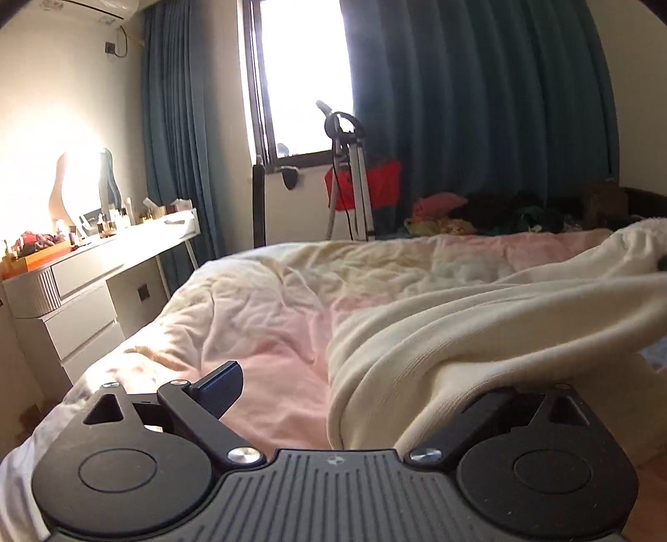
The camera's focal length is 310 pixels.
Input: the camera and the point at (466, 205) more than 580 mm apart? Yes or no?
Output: yes
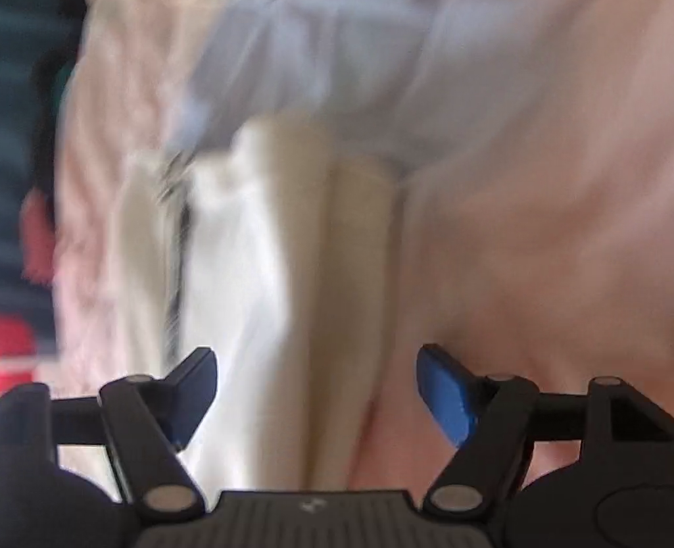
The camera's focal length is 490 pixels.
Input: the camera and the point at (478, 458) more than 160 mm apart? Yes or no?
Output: no
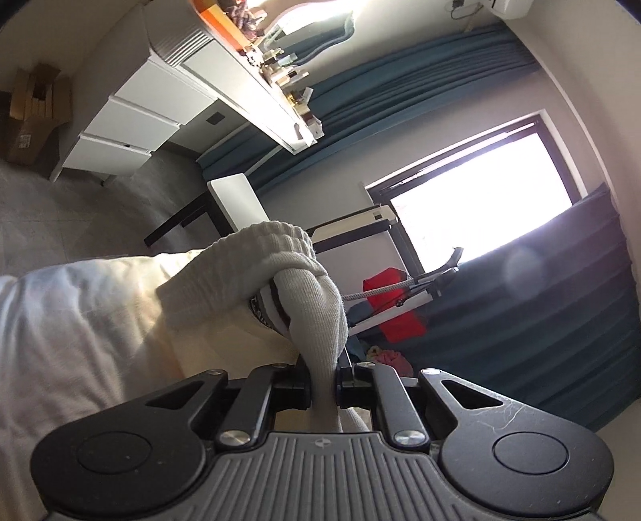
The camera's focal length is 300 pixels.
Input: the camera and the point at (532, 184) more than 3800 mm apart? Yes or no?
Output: no
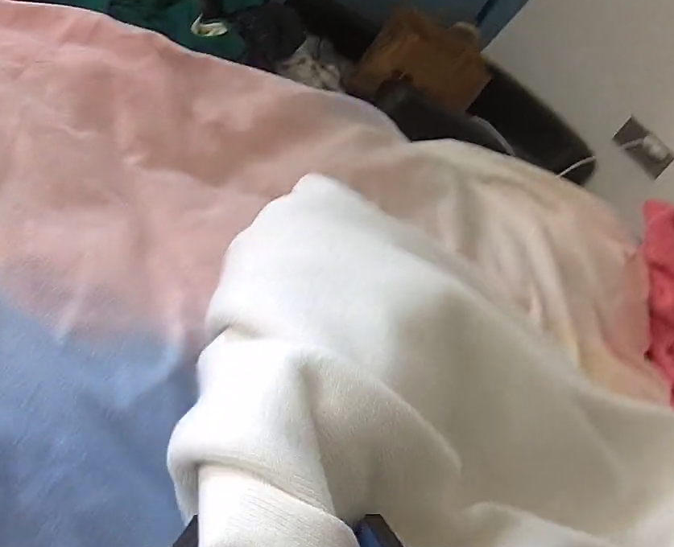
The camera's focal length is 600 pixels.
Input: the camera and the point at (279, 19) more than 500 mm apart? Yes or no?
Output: yes
